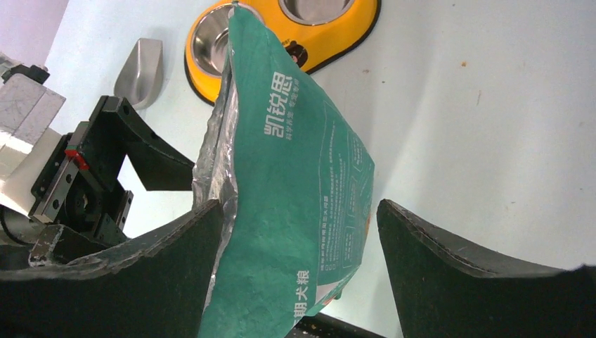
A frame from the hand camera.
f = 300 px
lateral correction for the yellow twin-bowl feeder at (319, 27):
Right.
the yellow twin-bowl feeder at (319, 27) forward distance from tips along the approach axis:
0.405 m.
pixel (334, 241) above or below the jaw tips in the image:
Below.
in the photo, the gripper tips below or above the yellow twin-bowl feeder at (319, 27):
Below.
